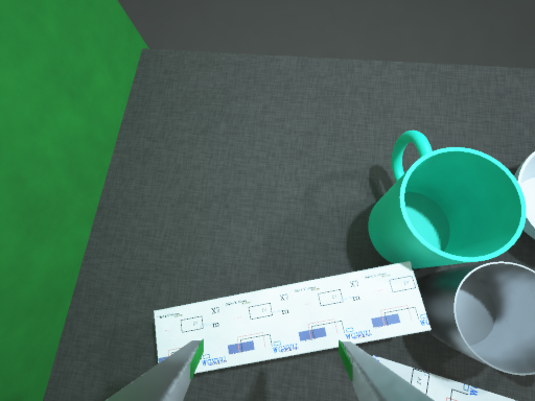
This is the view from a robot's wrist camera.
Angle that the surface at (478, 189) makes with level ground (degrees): 90
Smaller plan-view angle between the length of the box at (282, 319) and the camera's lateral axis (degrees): 11
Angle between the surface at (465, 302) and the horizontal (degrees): 0
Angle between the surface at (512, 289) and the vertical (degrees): 2
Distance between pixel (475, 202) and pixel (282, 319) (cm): 19.3
